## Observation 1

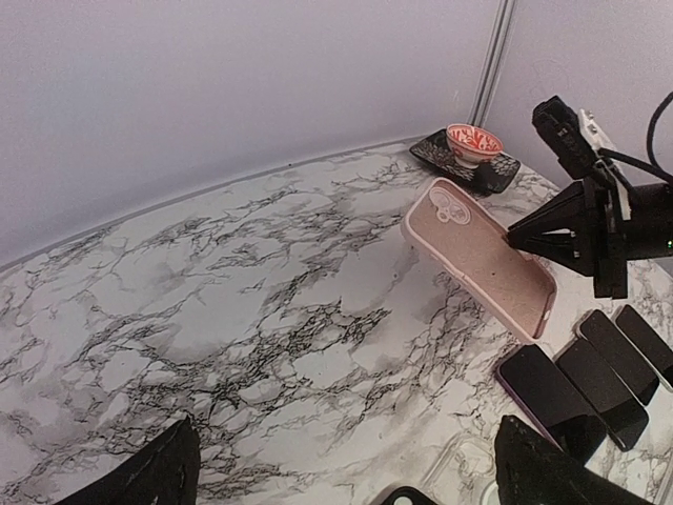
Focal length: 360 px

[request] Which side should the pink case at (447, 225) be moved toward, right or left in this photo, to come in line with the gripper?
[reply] left
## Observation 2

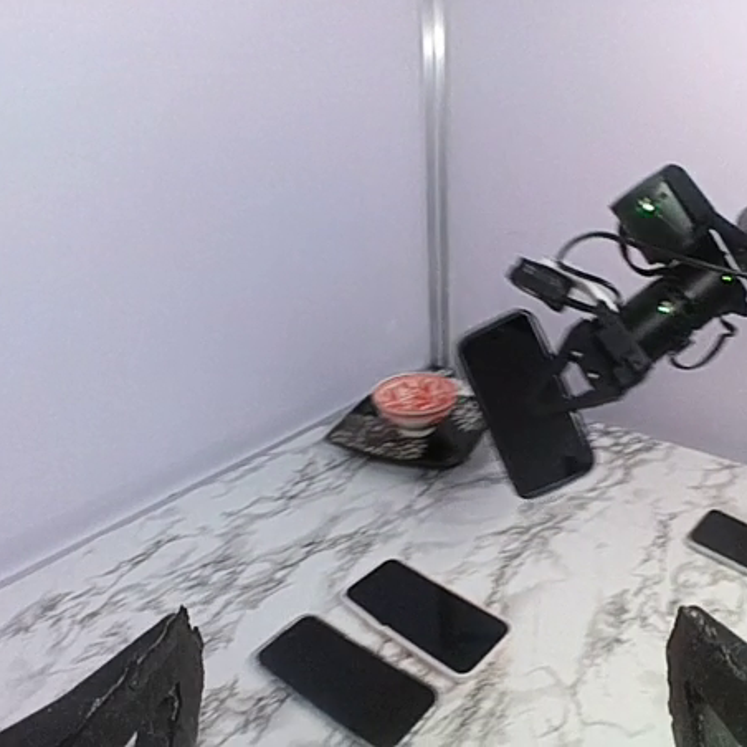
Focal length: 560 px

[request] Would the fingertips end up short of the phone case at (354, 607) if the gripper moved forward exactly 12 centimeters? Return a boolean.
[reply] true
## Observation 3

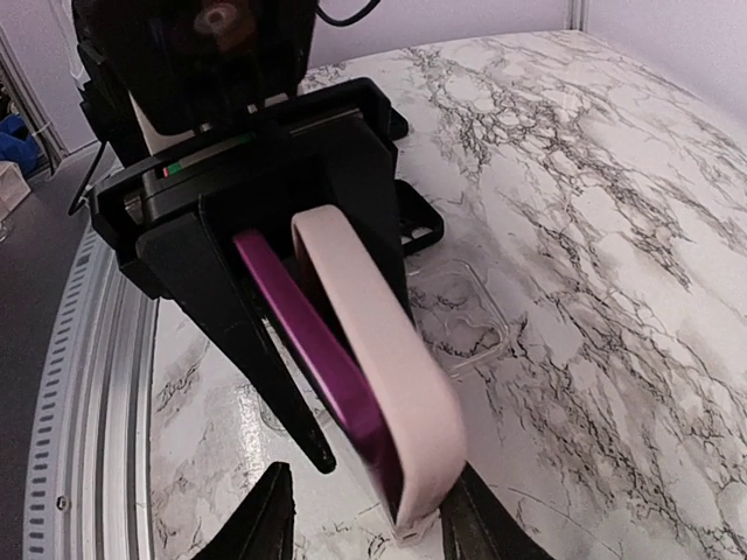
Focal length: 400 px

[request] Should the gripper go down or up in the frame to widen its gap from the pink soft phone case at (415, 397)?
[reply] down
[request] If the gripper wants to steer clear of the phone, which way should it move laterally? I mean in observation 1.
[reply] left
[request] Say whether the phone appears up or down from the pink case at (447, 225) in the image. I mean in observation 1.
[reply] down
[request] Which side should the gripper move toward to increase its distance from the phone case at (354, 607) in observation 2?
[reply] right
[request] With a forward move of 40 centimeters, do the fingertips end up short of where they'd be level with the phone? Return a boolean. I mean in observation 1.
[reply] false
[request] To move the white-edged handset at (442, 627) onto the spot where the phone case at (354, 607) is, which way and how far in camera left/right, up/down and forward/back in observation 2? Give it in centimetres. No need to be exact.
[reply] 8 left; 0 up; 3 forward
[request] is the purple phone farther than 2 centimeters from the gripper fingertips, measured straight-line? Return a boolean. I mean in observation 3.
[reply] true
